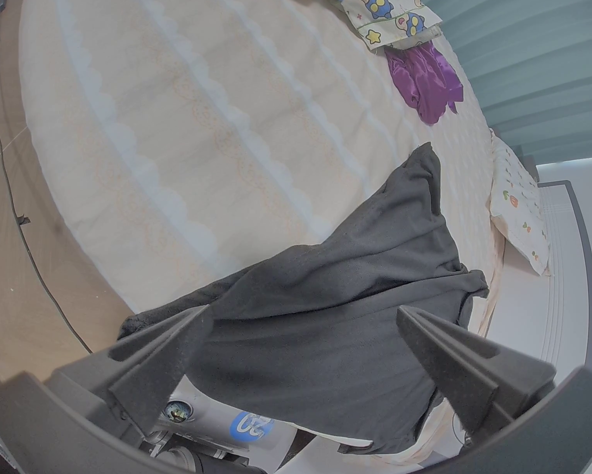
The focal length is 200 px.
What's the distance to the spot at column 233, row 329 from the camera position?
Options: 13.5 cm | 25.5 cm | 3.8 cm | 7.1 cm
13.5 cm
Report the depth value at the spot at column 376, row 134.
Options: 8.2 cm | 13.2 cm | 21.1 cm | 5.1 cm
21.1 cm
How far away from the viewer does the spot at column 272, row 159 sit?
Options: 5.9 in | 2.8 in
5.9 in
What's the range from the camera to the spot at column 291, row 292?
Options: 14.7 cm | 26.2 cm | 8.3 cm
14.7 cm
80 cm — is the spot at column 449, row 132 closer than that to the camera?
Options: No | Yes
Yes
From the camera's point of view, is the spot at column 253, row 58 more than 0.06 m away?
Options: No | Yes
Yes
